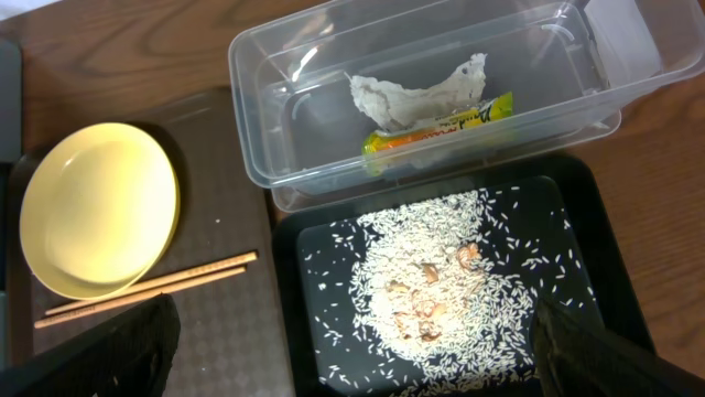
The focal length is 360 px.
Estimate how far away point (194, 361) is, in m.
0.346
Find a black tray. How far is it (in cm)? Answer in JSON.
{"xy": [556, 172], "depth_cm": 31.6}
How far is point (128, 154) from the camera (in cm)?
39.5
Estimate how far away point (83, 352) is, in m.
0.064
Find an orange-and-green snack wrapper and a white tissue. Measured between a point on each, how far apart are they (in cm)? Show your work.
Orange-and-green snack wrapper: pixel (498, 109), depth ≈ 31.4 cm
White tissue: pixel (394, 106), depth ≈ 33.2 cm
Offset in the image plane ≈ 8.9 cm
Depth offset = 33.2 - 31.4 = 1.8 cm
Straight-line distance = √(offset in the image plane² + depth offset²) = √(8.9² + 1.8²) = 9.1 cm
